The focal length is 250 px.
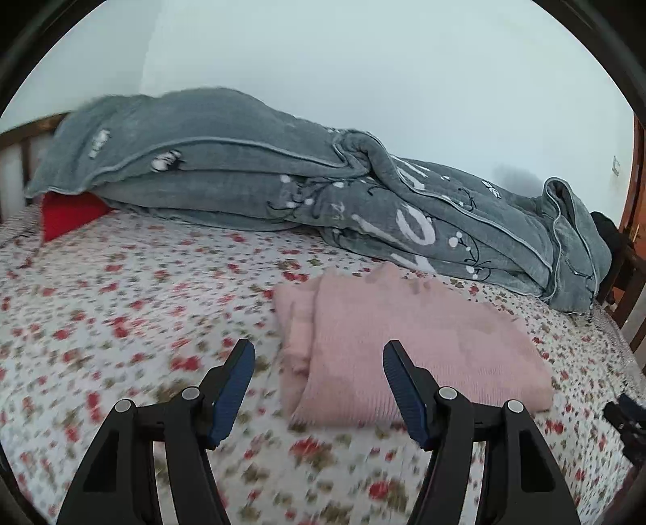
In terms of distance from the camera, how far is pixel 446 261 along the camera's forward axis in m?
0.48

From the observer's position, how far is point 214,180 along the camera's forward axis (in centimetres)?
41.3

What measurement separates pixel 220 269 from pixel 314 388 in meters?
0.24

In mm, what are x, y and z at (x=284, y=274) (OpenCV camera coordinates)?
(-55, -10, 388)

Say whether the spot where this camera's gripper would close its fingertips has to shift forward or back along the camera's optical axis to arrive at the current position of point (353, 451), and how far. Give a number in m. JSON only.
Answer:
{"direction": "forward", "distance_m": 0.039}

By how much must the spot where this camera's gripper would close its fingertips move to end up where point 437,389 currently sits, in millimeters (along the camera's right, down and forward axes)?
(42, 4, -56)

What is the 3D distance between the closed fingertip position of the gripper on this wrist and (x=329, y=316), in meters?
0.15

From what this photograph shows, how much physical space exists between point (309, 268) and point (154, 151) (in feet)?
1.26

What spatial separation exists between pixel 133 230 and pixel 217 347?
1.310 ft

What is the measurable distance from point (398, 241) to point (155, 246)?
1.531 ft

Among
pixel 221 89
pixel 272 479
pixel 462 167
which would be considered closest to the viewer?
pixel 272 479

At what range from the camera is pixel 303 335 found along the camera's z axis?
0.26m

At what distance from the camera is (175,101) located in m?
0.39

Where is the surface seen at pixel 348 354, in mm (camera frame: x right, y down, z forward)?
(29, 73, 236)

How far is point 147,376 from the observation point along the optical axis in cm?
18.6

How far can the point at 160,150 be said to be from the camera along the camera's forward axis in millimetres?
355

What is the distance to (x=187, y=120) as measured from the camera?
0.37 m

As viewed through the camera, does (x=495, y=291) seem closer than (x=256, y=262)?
No

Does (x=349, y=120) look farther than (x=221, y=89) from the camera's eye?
Yes

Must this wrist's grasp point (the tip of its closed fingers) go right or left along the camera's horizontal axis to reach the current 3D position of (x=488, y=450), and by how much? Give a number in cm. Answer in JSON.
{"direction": "right", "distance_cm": 5.8}

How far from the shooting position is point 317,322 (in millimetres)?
270

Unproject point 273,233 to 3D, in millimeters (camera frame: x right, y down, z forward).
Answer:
(-96, -98, 508)

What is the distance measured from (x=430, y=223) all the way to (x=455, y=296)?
15.4 centimetres

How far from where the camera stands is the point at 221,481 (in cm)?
13.0

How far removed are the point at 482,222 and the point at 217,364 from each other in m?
0.55

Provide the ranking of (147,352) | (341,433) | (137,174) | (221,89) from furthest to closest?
1. (221,89)
2. (137,174)
3. (147,352)
4. (341,433)

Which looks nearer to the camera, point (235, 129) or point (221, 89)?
point (235, 129)
